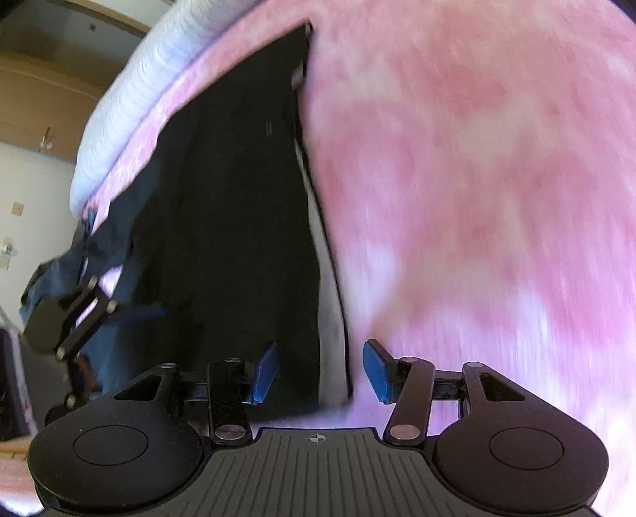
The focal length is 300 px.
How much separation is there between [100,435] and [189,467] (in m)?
0.025

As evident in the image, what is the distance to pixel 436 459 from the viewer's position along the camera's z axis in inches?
1.92

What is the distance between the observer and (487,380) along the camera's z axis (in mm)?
81

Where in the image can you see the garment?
(239, 239)

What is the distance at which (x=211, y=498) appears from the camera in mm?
38

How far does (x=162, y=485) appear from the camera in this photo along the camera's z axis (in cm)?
3.8

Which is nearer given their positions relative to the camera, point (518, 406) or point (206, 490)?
point (206, 490)

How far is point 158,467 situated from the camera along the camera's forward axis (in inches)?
1.66

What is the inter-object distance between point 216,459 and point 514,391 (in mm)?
81

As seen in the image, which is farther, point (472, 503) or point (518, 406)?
point (518, 406)

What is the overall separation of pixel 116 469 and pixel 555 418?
0.324ft

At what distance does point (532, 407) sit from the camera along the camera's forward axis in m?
0.058

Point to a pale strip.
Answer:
(330, 338)

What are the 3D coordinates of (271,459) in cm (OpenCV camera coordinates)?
(-1.0, 3.5, 5.0)

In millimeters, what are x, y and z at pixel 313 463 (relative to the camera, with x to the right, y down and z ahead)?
(-1, 35, 49)

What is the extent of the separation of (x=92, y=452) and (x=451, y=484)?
7.1cm

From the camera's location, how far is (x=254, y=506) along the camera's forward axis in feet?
0.123

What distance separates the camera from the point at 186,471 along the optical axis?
0.043 metres

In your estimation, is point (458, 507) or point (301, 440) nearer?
point (458, 507)
